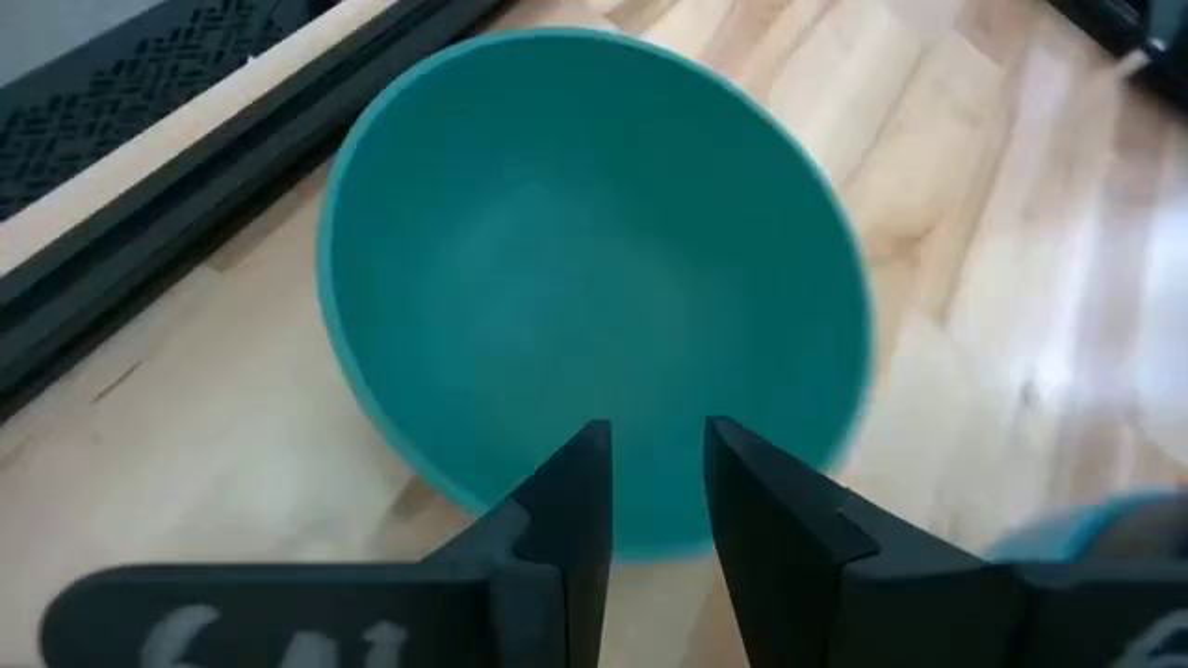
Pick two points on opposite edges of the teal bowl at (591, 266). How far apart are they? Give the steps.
Physical size ≈ 14.6 cm
Edge pixels: (326, 202), (867, 375)
Apparent size = √((867 − 326)² + (375 − 202)²) = 568 px
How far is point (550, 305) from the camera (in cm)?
21.3
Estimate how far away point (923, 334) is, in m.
0.278
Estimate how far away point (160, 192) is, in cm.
17.7
